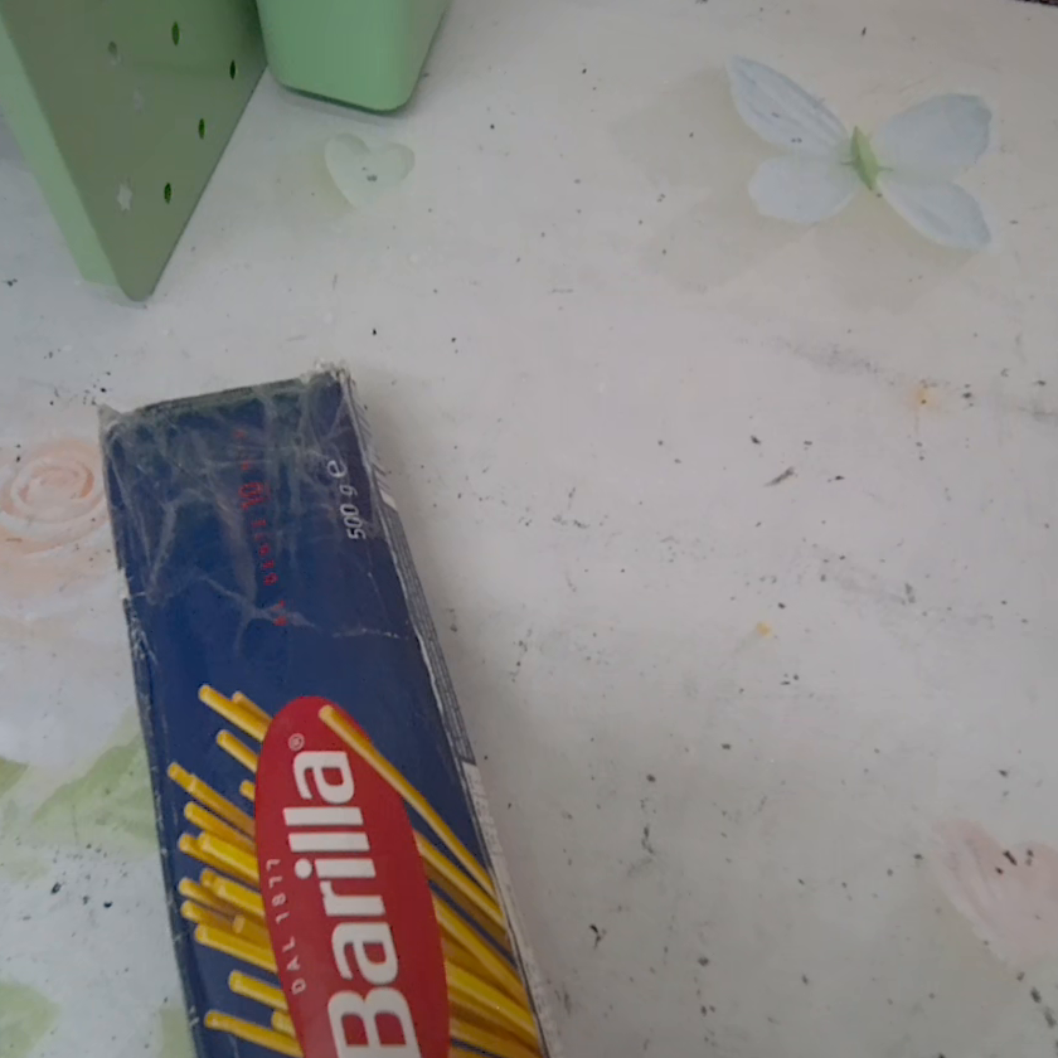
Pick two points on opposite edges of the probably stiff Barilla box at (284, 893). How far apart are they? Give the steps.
True span ≈ 6.7 cm
Edges: (174, 915), (489, 854)
Apparent span = √((489 - 174)² + (915 - 854)²) = 321 px
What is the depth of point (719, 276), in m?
0.296
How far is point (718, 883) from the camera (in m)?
0.216
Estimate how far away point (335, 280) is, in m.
0.288
